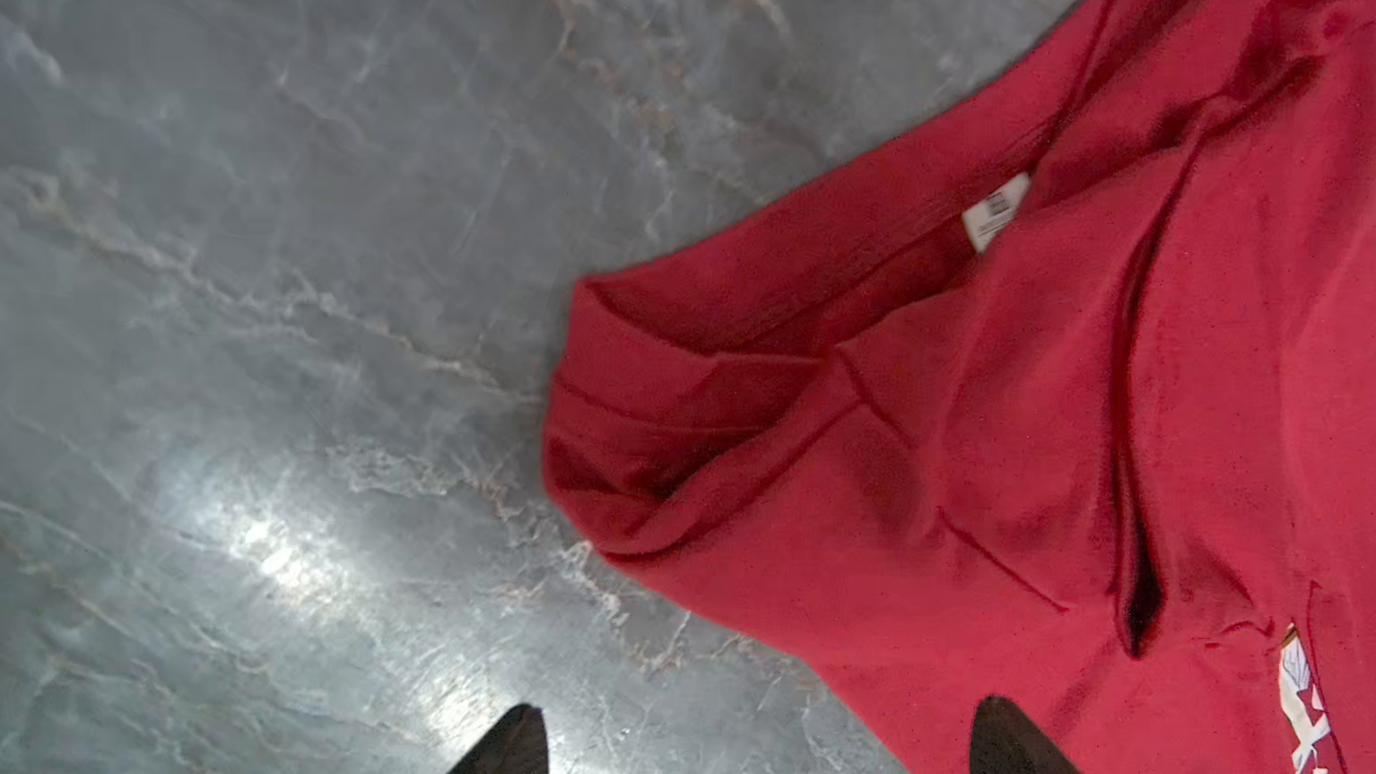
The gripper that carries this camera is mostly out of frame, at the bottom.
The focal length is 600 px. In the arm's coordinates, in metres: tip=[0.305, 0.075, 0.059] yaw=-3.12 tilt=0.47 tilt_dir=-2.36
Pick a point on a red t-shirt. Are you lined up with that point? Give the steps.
Red t-shirt: pixel (1040, 469)
Where the gripper would land: (682, 604)
Error right in the image ~ 0.085 m
Error up in the image ~ 0.027 m
Image right, in the arm's axes = (cos(yaw), sin(yaw)) = (cos(-3.12), sin(-3.12)) = (-1.000, -0.022)
Image up, in the arm's axes = (-sin(yaw), cos(yaw)) = (0.022, -1.000)
Move = error right * image right + error up * image up = 0.085 * (-1.000, -0.022) + 0.027 * (0.022, -1.000) = (-0.084, -0.029) m
Target = tip + move = (0.305, 0.075) + (-0.084, -0.029) = (0.221, 0.046) m
Length of the move = sqrt((-0.084)**2 + (-0.029)**2) = 0.089 m
Lined up (within 0.02 m)? 0.089 >= 0.02, so no
